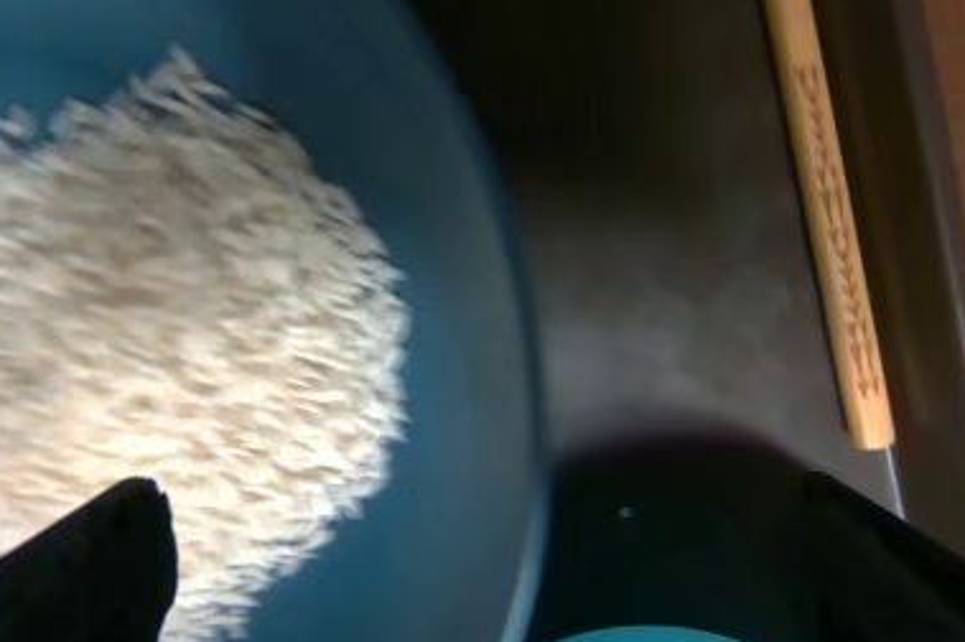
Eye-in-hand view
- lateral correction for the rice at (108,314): left
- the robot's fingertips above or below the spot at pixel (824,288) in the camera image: below
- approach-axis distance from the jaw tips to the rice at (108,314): 6 cm
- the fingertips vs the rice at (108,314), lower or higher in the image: lower
